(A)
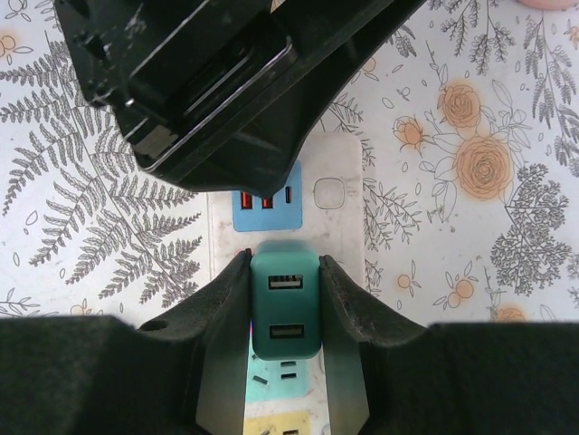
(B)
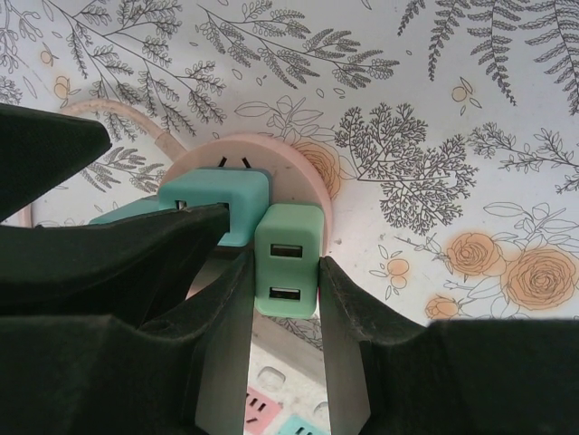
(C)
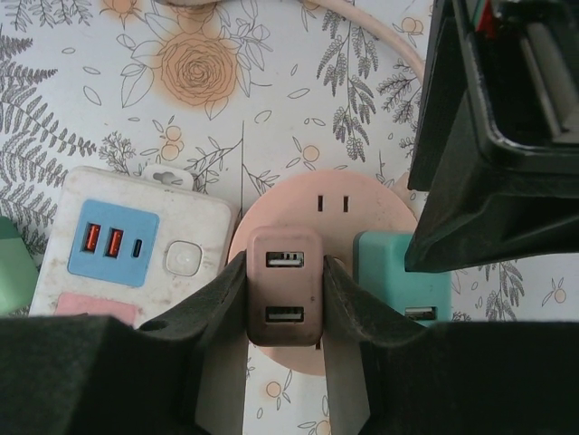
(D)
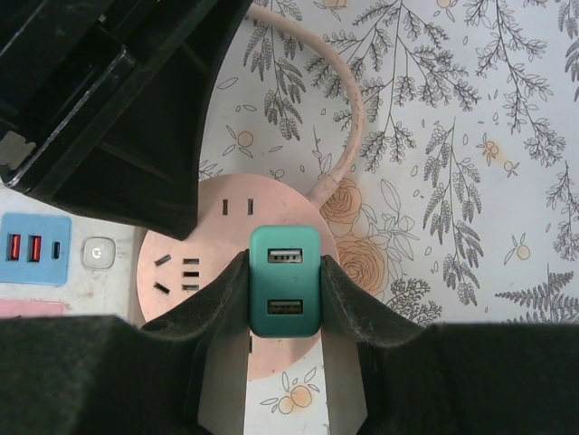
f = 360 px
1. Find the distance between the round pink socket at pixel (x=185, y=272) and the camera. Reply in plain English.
The round pink socket at pixel (x=185, y=272) sits about 7.0 in away.
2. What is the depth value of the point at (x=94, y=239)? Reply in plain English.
It's 6.8 in away.
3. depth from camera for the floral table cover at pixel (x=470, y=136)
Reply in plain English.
Estimated at 8.4 in.
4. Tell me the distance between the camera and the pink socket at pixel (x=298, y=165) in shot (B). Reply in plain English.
About 7.3 in.
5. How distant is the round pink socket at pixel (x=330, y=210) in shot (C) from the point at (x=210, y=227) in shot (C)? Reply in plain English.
About 2.3 in.
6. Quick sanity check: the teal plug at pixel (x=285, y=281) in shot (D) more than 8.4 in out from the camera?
no
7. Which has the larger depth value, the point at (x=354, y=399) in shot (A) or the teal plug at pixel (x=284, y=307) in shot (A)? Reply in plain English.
The teal plug at pixel (x=284, y=307) in shot (A) is further away.
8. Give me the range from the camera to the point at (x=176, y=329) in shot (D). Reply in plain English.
I'd estimate 2.8 in.
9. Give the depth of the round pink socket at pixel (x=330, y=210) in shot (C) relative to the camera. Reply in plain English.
I'd estimate 6.7 in.
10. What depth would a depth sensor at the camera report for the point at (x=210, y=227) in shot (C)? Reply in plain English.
The depth is 6.5 in.
